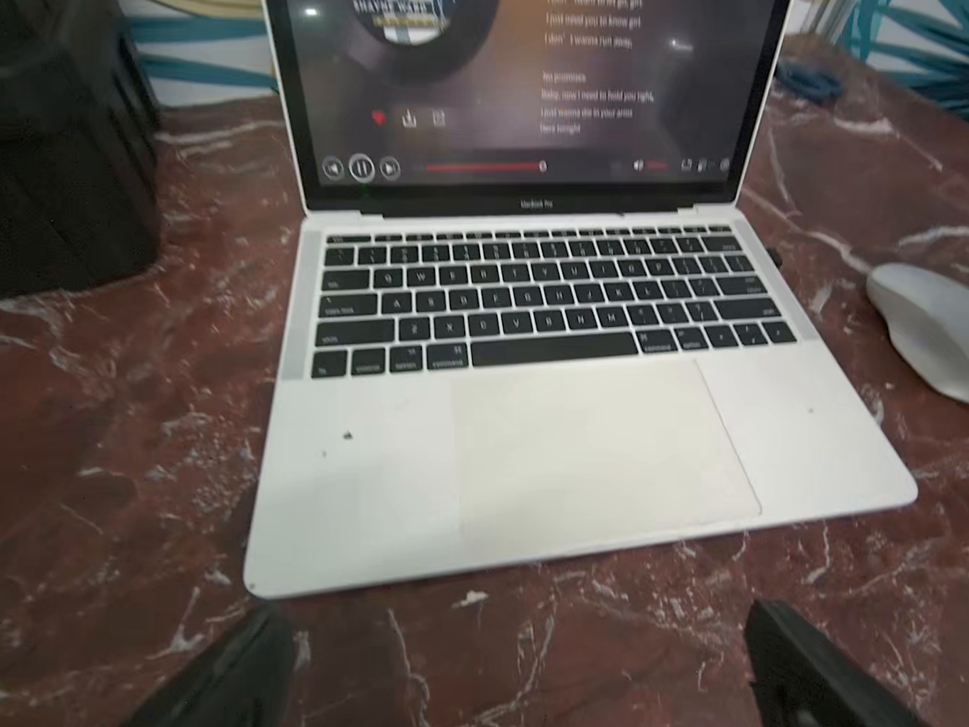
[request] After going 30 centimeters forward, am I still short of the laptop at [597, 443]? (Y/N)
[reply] N
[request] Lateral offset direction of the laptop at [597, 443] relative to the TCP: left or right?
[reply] right
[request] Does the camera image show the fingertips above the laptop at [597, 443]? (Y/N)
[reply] N
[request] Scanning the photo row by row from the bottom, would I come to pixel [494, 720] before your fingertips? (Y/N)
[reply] Y
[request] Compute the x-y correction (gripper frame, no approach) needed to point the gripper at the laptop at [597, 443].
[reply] right 3.9 centimeters, then down 5.6 centimeters
